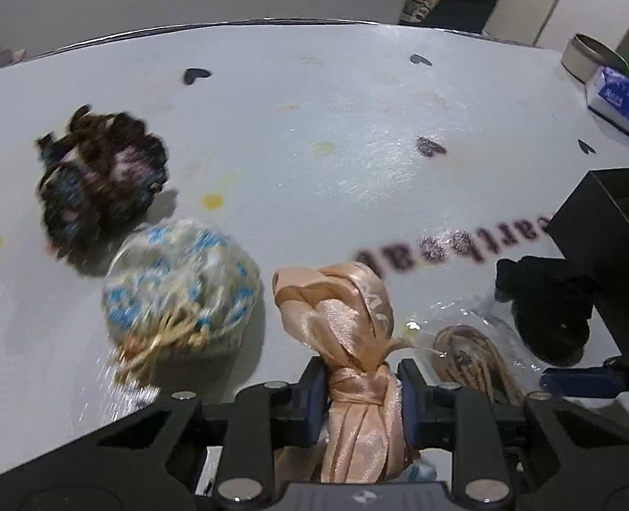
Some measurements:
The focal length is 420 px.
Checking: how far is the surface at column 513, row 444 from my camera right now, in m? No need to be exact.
0.08m.

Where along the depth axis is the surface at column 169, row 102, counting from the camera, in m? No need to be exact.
0.33m.

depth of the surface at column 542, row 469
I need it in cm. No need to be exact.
7cm.

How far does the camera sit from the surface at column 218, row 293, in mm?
185mm.

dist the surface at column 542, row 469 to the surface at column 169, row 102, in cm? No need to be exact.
36cm.

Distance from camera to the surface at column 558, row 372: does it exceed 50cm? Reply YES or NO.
NO.

